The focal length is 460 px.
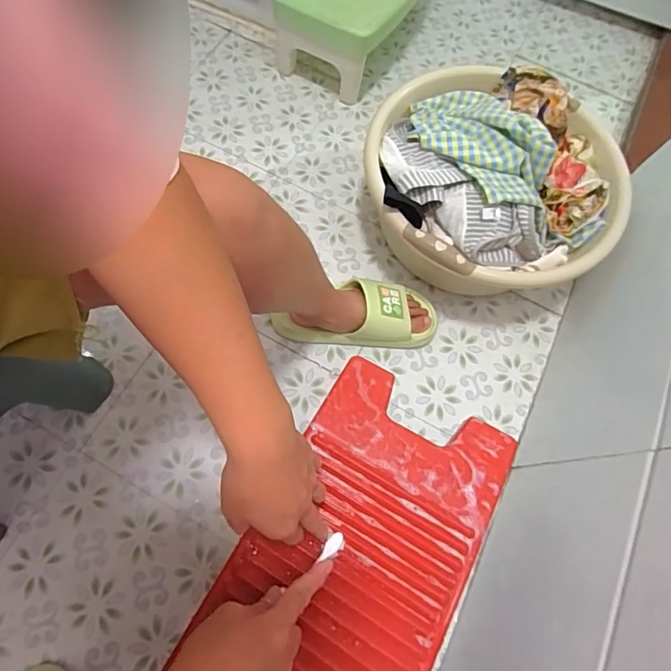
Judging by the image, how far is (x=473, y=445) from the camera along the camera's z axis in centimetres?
48.7

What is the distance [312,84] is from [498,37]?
485 millimetres

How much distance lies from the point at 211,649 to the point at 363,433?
230mm

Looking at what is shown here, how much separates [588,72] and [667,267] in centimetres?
61.7

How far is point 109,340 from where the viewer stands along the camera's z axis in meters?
0.75

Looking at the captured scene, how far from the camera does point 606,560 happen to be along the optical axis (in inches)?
26.10

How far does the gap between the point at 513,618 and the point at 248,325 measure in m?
0.63

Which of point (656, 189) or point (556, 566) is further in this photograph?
point (656, 189)

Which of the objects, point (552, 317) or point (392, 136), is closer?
point (392, 136)

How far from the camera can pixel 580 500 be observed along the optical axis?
2.323ft

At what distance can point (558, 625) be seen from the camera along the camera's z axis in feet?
2.12

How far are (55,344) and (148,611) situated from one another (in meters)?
0.41

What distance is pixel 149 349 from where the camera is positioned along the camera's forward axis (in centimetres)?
75.3

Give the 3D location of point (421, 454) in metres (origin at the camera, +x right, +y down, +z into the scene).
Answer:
(0.088, 0.121, 0.480)

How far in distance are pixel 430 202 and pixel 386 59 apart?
54.2 centimetres

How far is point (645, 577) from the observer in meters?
0.43

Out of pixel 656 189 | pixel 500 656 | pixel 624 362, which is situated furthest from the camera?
pixel 656 189

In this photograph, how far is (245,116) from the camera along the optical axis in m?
0.96

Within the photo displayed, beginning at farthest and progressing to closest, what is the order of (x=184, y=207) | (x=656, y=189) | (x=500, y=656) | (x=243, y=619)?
(x=656, y=189)
(x=500, y=656)
(x=243, y=619)
(x=184, y=207)

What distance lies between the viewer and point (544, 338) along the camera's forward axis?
84.4 centimetres

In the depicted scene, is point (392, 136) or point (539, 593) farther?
point (392, 136)

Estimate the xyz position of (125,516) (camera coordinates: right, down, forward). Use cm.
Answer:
(-30.8, 26.4, 66.5)

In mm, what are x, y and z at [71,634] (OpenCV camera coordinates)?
(-356, 400, 611)
